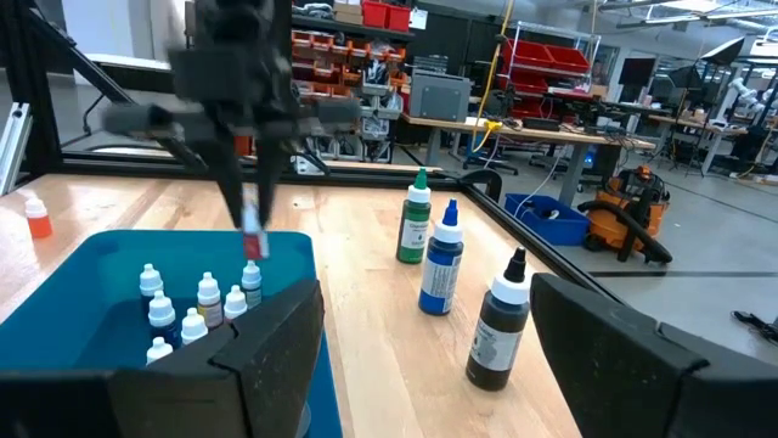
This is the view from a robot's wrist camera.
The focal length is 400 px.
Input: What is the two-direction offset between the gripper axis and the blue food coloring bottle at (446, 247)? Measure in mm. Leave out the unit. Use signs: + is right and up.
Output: 43, -101
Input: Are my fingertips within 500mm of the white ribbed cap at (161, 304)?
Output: yep
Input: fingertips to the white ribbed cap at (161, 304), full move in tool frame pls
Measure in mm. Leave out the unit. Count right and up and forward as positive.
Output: -190, -112, 167
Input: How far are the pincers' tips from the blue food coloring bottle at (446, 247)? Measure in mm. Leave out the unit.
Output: 274
